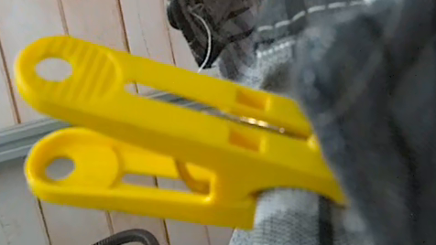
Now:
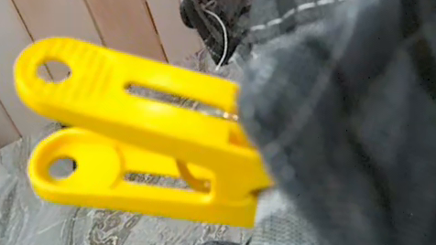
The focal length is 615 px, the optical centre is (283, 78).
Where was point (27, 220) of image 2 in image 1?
out of view
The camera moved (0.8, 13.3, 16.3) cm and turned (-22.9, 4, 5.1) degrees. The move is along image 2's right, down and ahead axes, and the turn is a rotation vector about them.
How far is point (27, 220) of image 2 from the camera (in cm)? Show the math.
Match in image 1: out of view, so can't triangulate
Depth ≈ 58.8 cm
